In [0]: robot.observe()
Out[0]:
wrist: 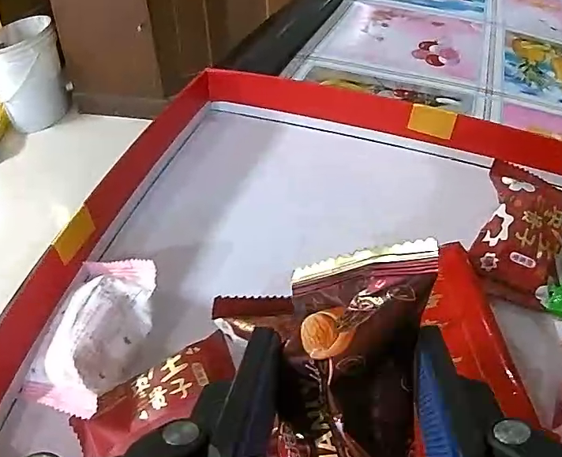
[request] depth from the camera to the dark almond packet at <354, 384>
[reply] It's about 10.7 centimetres away.
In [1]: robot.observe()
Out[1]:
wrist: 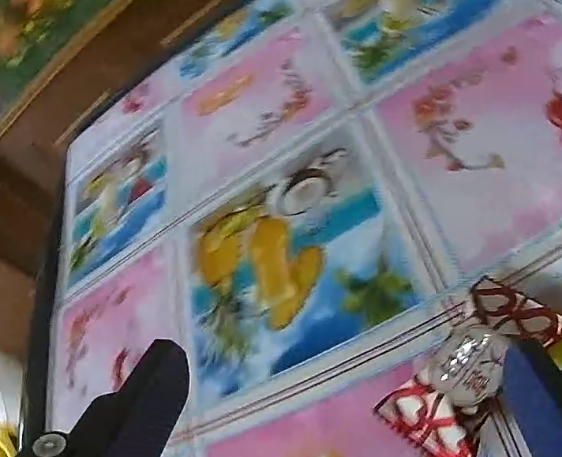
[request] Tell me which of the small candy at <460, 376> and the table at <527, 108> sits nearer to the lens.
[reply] The small candy, by the look of it.
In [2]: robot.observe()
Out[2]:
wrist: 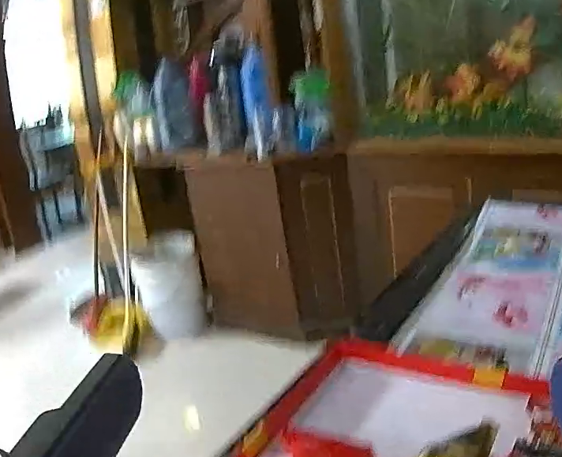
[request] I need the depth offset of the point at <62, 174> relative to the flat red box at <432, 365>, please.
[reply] Estimated 353.7 centimetres.
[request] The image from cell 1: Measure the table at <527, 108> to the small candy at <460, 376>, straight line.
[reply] Roughly 14.1 centimetres.
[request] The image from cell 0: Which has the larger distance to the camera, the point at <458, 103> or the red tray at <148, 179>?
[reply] The point at <458, 103> sits farther back.
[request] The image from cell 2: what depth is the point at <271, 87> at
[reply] Depth: 167.5 centimetres.
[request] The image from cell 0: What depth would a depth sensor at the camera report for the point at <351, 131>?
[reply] It's 27.3 centimetres away.
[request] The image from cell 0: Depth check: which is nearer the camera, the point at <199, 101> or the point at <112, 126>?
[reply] Going with the point at <199, 101>.
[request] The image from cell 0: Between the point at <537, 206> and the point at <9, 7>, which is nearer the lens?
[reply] Pretty sure it's the point at <537, 206>.
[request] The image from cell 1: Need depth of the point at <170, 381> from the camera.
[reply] About 10.2 centimetres.
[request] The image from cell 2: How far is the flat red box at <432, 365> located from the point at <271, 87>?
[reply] Roughly 144.1 centimetres in a straight line.
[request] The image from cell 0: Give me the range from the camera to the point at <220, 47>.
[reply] Its depth is about 153.9 centimetres.
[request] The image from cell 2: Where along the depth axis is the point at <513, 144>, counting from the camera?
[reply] The camera is 132.2 centimetres from the point at <513, 144>.
